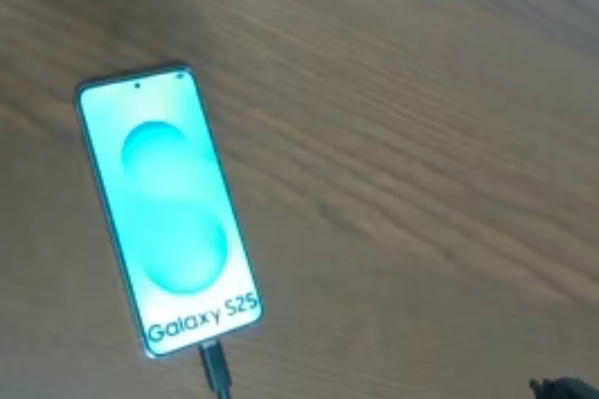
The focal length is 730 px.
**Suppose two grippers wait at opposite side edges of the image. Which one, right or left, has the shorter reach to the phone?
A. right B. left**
B

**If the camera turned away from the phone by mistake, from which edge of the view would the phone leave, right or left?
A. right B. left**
B

